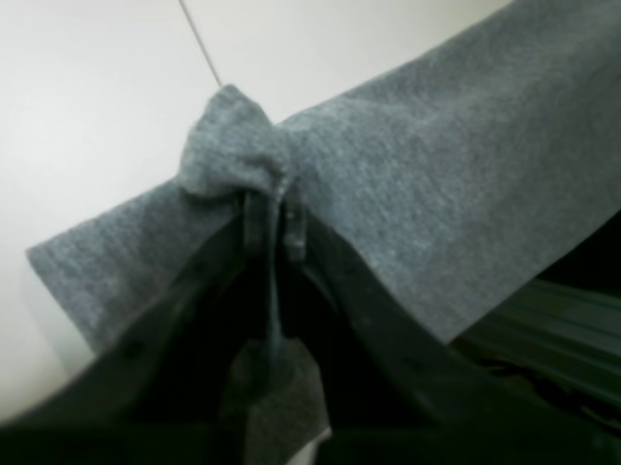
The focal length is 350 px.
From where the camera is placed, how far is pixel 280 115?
0.443 feet

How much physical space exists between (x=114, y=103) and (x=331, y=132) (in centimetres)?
7.5

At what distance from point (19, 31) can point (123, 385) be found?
4.24 inches

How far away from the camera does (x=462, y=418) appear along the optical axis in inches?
2.00

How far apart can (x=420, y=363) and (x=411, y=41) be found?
0.149m

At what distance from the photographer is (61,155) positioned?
0.103 m

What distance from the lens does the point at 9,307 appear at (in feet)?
0.331

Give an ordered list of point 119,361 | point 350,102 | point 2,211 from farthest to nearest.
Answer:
1. point 350,102
2. point 2,211
3. point 119,361

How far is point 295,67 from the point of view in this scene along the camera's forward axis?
13.9 centimetres

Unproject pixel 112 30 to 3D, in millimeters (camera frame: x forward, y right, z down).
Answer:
(106, -63, -64)

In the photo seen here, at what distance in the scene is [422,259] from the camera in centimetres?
15.1

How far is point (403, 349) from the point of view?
0.206 ft

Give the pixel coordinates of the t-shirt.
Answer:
(239, 148)

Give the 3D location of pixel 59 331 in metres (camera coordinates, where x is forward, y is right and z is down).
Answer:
(0.105, -0.081, 0.032)

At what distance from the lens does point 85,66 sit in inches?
4.08

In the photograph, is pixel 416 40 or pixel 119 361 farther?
pixel 416 40

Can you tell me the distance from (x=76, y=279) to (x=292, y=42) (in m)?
0.115

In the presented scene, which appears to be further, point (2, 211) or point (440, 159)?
point (440, 159)
